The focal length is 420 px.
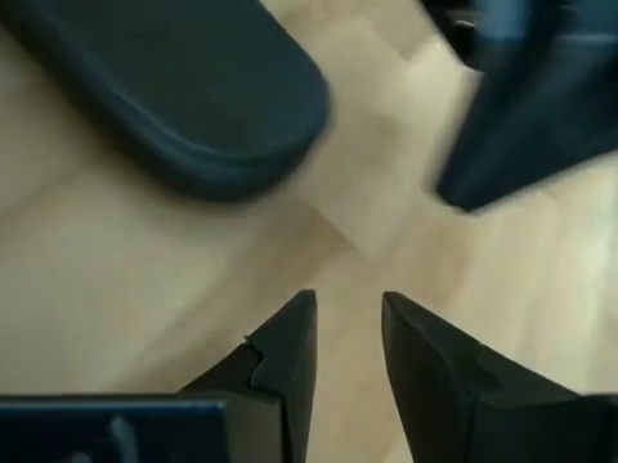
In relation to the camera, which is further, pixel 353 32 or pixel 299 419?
pixel 353 32

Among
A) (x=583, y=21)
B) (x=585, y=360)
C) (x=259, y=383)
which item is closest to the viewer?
(x=259, y=383)

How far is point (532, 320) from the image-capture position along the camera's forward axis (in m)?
0.217

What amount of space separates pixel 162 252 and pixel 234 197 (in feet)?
0.110

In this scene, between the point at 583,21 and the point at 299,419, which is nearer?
the point at 299,419

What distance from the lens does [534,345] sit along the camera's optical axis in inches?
8.29

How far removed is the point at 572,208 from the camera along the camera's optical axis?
0.277 meters

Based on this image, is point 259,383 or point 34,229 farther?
point 34,229

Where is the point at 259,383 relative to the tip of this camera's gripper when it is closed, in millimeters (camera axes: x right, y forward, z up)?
(-18, -49, -2)

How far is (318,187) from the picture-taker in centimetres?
18.5

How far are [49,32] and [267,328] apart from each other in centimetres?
11.2

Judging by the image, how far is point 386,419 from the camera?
154 mm

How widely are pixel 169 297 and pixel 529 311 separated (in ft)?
0.603

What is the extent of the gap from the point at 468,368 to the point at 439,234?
0.502 ft

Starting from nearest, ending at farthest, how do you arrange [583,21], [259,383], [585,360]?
1. [259,383]
2. [583,21]
3. [585,360]

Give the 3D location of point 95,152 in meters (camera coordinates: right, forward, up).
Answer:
(-0.072, 0.140, 0.027)

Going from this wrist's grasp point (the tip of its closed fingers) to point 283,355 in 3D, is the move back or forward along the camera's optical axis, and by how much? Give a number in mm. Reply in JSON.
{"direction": "back", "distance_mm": 40}

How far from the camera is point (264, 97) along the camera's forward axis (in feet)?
0.496

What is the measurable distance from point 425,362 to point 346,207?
0.118m

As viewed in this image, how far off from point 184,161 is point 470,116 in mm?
99

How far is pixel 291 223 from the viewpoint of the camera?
169mm

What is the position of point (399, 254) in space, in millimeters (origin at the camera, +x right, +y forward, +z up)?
(42, 192, -10)

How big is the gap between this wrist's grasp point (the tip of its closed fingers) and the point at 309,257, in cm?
5.9

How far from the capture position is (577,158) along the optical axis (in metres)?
0.133

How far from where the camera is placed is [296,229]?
6.66 inches

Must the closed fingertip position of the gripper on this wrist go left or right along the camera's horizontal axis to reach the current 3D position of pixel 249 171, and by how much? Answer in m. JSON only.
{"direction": "left", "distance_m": 0.031}

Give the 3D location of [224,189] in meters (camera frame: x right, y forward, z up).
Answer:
(-0.028, 0.139, 0.014)
